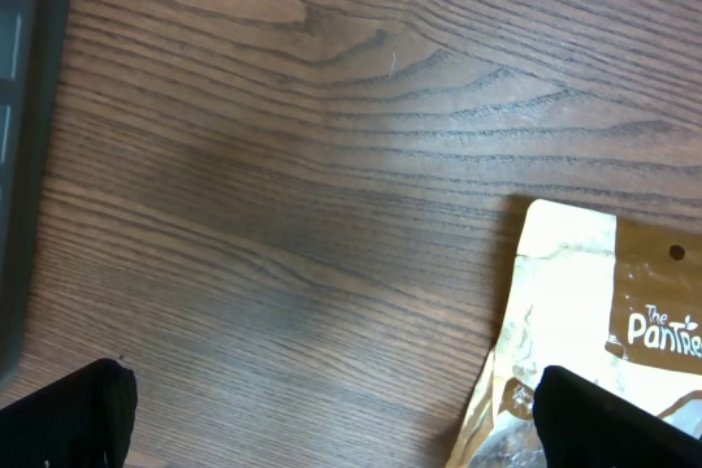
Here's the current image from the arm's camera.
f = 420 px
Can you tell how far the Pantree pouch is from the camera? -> ~193mm
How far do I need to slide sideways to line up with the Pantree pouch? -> Right by 135mm
